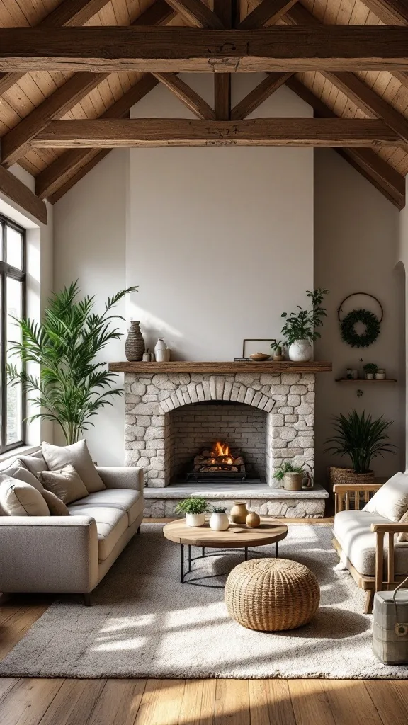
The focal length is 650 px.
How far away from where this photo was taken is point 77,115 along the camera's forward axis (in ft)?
22.4

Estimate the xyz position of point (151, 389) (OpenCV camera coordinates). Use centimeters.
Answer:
(-58, 29, 717)

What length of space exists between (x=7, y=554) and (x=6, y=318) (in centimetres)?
315

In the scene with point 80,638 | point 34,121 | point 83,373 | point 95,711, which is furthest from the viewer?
point 83,373

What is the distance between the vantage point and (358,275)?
25.8 ft

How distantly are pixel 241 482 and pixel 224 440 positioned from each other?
0.64 meters

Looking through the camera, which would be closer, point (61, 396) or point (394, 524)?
point (394, 524)

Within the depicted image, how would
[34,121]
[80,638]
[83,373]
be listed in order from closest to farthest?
[80,638] < [34,121] < [83,373]

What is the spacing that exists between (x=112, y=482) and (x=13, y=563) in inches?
76.4

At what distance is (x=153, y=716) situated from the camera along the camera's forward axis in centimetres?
289

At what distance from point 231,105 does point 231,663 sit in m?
5.88

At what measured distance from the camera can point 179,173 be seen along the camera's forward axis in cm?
727

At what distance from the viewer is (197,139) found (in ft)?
20.0

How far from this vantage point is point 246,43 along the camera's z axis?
4156mm

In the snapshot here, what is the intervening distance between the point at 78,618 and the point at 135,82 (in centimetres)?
566

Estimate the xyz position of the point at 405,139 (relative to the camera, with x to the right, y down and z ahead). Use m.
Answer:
(1.85, -2.05, 5.99)

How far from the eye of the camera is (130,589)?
15.1 feet

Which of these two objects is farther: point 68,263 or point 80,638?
point 68,263

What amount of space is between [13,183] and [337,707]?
518 centimetres

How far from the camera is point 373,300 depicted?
7.83 meters

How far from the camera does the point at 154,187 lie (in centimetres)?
726

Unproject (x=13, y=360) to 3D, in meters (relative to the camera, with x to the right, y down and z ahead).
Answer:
(-2.05, -0.02, 6.99)

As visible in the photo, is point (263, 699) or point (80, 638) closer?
point (263, 699)
